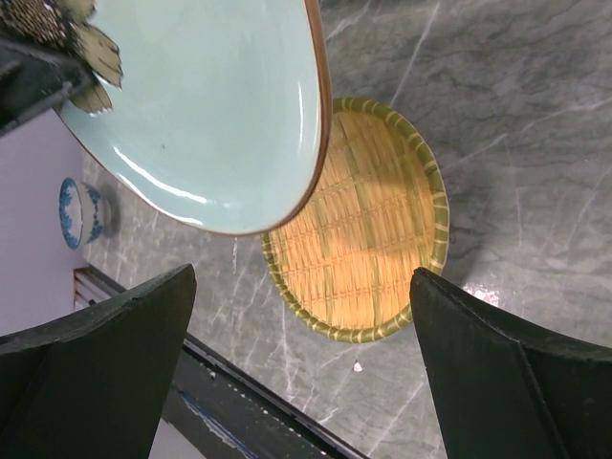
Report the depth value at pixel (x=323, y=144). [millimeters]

Roughly 133 mm from the viewpoint.

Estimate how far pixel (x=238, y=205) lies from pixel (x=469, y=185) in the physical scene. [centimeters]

About 15.0 cm apart.

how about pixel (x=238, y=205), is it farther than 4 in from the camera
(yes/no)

yes

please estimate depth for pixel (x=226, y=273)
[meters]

Estimated at 0.429 m.

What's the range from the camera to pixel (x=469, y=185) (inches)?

I'd estimate 9.6 in.

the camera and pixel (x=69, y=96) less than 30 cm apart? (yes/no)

yes

